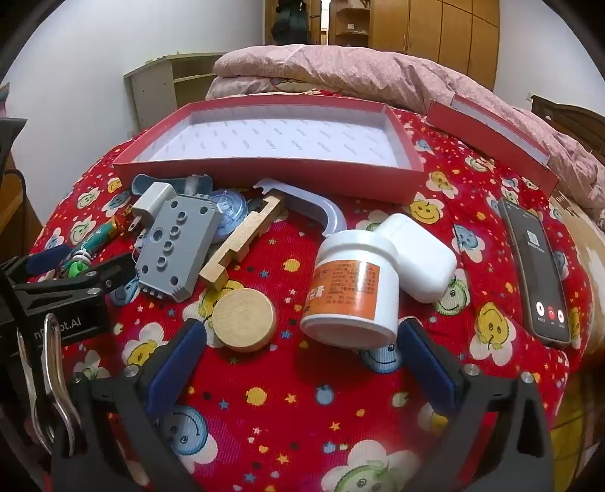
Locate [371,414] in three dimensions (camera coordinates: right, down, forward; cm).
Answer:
(3.1, 7.3, 8.4)

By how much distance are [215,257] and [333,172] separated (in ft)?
0.305

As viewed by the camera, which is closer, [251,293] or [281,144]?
[251,293]

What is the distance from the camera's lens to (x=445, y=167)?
0.707ft

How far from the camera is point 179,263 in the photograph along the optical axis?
116 mm

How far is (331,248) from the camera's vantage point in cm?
9.8

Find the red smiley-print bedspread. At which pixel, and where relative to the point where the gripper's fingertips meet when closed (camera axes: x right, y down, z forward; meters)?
(287, 401), offset (-0.008, 0.029, -0.041)

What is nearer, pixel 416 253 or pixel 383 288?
pixel 383 288

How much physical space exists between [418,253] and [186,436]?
0.151m

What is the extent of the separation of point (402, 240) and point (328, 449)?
0.371 ft

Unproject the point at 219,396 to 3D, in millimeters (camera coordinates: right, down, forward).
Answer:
(-38, 65, 87)

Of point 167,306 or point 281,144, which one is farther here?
point 281,144

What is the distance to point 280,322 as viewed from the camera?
11.2 cm

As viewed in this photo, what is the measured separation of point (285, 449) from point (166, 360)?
62 mm

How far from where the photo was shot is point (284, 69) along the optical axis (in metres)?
0.587

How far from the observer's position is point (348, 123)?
263 millimetres

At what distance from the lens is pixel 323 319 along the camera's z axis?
0.079 metres

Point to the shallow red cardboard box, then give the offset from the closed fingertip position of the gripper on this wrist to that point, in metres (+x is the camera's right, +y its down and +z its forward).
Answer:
(262,173), offset (-0.030, -0.093, 0.026)

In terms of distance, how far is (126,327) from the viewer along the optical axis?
10.3 cm
